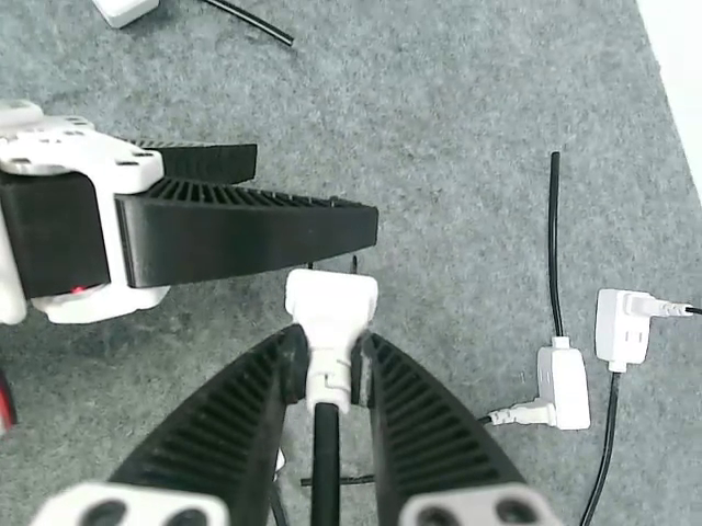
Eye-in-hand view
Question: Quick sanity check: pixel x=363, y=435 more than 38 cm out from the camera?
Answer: No.

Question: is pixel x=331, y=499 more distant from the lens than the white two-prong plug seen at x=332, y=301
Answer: No.

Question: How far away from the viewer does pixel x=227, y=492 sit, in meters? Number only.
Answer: 0.080

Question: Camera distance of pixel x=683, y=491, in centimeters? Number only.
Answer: 36.8

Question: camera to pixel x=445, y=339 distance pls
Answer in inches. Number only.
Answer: 12.3

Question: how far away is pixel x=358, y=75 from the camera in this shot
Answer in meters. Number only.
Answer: 0.306

